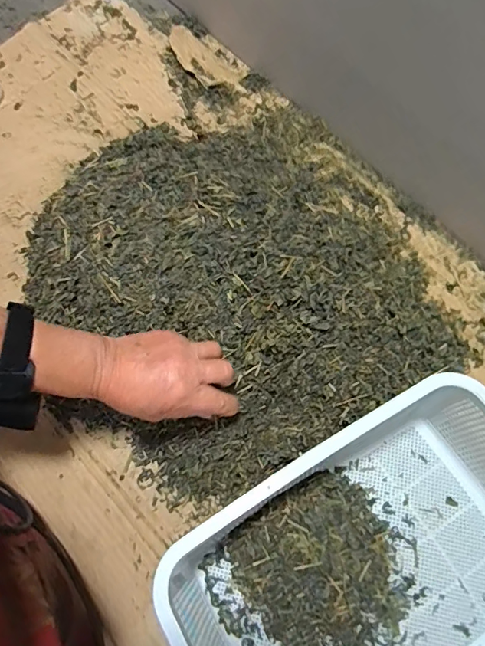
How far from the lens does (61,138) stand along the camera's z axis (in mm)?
626

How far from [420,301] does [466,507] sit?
0.753 ft

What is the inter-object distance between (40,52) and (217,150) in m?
0.330

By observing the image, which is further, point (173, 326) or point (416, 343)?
point (416, 343)

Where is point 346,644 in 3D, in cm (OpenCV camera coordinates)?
(9.8, 30.7, 44.9)

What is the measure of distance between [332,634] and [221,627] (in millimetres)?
106

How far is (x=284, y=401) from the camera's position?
499 mm

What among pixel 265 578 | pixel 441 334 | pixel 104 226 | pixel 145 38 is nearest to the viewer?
pixel 265 578

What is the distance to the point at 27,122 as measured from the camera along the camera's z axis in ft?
2.092

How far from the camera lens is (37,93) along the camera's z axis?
65.5 centimetres

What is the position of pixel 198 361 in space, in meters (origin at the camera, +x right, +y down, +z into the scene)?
(-0.040, 0.035, 0.419)

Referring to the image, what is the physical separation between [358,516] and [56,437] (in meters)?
0.334

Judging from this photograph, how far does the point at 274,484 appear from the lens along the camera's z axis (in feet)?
1.334

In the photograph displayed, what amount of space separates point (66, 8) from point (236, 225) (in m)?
0.510

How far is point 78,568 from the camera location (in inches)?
18.33

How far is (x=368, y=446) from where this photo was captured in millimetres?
516

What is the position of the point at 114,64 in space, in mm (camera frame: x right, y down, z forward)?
(-190, -380, 676)

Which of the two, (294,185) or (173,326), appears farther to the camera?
(294,185)

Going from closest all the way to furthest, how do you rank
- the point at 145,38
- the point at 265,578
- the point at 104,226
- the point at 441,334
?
1. the point at 265,578
2. the point at 104,226
3. the point at 441,334
4. the point at 145,38

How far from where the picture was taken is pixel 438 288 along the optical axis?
1.919 feet

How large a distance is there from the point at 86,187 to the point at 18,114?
0.716 feet

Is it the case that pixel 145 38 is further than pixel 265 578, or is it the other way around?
pixel 145 38

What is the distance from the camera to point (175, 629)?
37.2cm
